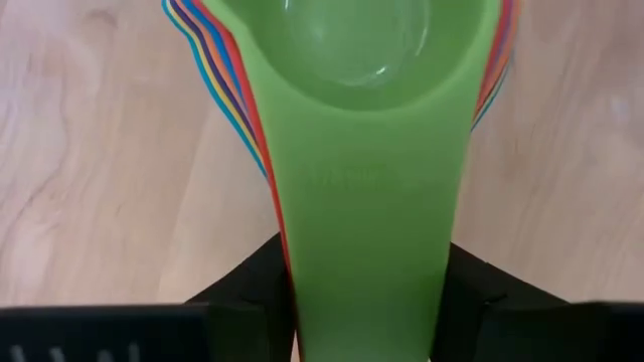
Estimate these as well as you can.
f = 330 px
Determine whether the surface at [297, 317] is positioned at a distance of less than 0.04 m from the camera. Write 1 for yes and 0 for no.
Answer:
0
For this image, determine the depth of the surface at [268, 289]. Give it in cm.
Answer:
6.4 cm
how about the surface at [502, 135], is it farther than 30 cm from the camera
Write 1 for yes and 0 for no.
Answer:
0
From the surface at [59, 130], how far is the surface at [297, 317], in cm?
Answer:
13.2 cm
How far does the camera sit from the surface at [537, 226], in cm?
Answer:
13.9 cm
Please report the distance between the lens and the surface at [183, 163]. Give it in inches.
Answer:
5.4 in
